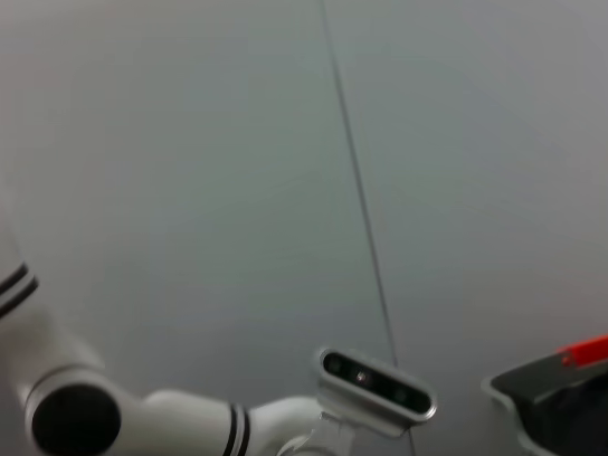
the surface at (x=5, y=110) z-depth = 30.0 inches.
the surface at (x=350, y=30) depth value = 31.0 inches.
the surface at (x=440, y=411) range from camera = 33.4 inches.
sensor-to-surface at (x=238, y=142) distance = 31.1 inches.
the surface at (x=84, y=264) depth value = 31.1 inches.
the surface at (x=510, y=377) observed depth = 27.2 inches.
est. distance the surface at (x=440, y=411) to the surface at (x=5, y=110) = 24.5 inches.
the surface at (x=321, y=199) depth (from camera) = 31.7 inches.
